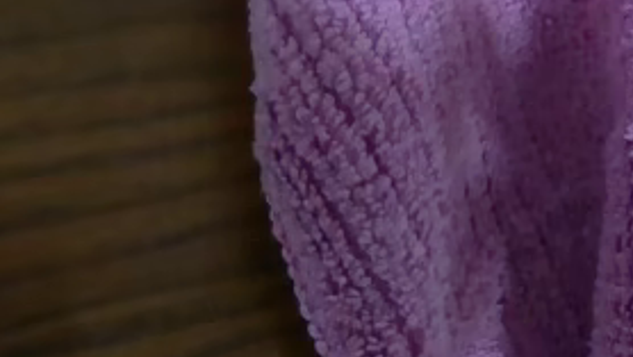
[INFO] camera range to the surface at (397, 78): 0.11 m
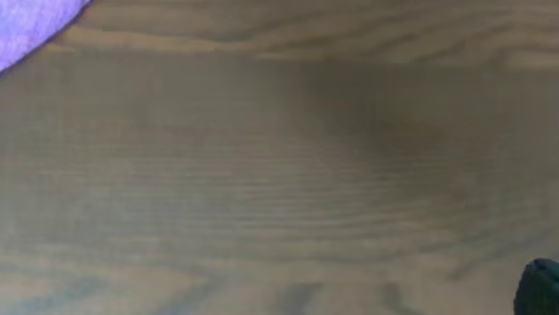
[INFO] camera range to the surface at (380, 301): 0.43 m
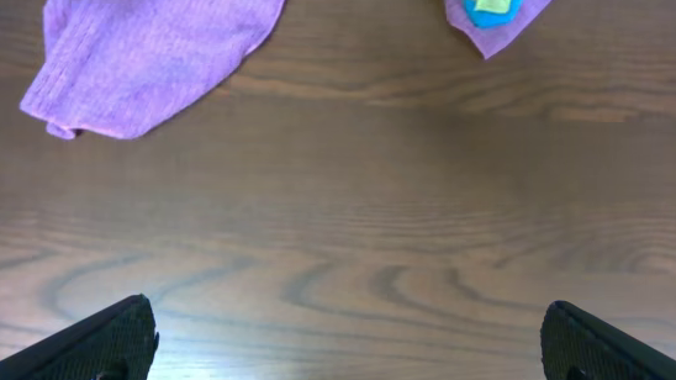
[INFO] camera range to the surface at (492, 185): 0.45 m
